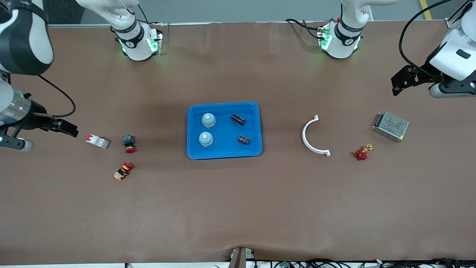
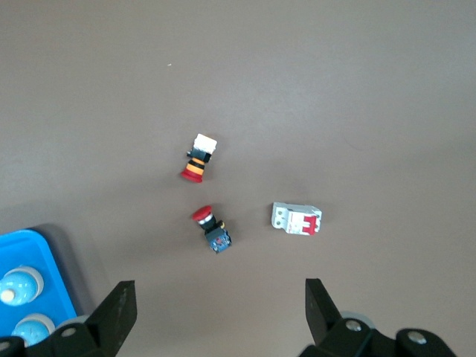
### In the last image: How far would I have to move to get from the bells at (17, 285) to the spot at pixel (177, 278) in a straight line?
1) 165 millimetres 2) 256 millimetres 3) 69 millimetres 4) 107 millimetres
2

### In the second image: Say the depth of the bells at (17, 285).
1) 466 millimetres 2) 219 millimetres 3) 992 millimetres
1

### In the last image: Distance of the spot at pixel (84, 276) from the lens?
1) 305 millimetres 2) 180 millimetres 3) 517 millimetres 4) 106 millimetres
3

